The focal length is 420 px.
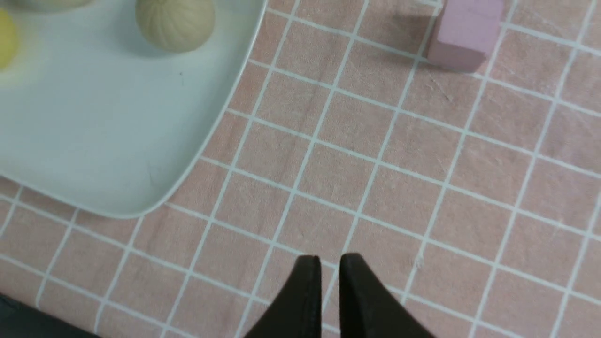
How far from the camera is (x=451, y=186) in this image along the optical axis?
292 mm

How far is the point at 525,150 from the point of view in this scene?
0.290m

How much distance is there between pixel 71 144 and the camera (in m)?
0.317

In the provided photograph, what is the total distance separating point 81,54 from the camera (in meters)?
0.324

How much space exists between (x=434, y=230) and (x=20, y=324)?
0.304 metres

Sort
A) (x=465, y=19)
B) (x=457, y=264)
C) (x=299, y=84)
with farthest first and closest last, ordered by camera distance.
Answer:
(x=299, y=84) → (x=457, y=264) → (x=465, y=19)

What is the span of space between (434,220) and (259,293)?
0.131 metres

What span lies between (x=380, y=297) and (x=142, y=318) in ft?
0.853

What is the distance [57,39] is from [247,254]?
8.67 inches

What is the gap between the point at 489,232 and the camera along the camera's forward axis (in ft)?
0.941

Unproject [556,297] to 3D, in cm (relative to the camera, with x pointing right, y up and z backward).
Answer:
(16.0, -7.9, -27.8)

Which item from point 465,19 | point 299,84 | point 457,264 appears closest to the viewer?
point 465,19

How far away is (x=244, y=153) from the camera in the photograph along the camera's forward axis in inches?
12.15

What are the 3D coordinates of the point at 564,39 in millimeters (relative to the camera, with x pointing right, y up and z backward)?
(175, 95, -294)

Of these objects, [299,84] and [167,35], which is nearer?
[167,35]

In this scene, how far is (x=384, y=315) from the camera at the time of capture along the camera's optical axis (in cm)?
8.3

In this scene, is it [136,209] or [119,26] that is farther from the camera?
[119,26]

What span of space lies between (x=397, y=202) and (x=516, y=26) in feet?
0.483

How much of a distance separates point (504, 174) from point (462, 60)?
3.22 inches

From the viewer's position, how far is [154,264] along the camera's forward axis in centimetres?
30.6

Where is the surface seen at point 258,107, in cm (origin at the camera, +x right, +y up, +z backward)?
(-3.7, 5.1, -31.1)

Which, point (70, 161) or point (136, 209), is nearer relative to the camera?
point (136, 209)

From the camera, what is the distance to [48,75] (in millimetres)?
325
